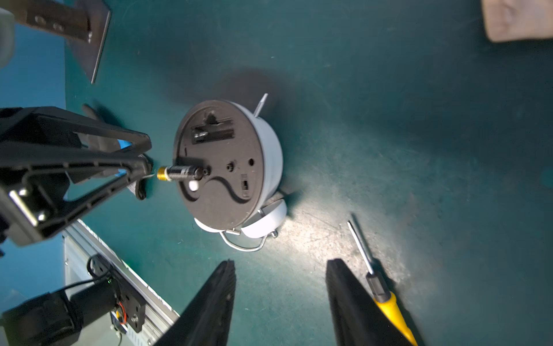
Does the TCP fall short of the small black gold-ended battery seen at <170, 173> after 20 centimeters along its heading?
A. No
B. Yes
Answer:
A. No
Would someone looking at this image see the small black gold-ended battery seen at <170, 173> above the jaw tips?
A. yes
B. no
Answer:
A. yes
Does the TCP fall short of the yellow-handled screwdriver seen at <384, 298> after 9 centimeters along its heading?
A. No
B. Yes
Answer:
A. No
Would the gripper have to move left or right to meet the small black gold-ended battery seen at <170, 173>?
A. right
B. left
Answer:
B. left
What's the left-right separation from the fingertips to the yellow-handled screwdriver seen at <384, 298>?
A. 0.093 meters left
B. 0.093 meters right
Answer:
B. 0.093 meters right
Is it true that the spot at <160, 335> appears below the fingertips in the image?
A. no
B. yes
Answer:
B. yes
